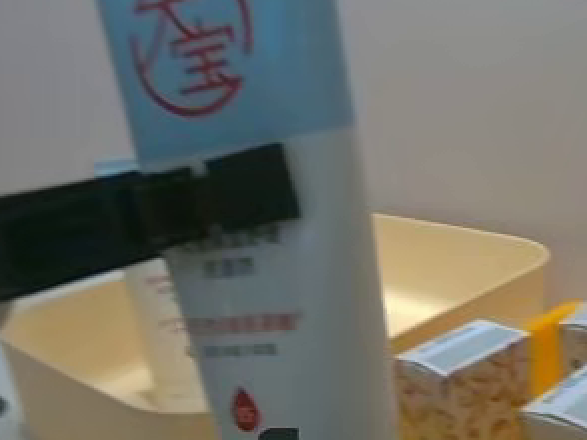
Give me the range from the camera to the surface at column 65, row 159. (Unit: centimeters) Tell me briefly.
Close to 90.2 centimetres.

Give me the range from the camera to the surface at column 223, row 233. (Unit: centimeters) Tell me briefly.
19.9 centimetres, roughly.

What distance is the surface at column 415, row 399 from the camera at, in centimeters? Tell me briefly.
I'd say 35.5 centimetres.

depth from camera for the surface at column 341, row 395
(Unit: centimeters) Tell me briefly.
About 20.7 centimetres from the camera.

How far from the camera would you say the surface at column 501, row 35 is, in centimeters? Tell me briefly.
About 59.4 centimetres.

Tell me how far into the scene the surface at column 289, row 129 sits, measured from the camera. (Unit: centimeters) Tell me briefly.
I'd estimate 19.2 centimetres.

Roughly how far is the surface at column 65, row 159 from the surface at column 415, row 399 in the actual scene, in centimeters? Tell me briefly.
Approximately 63.9 centimetres.

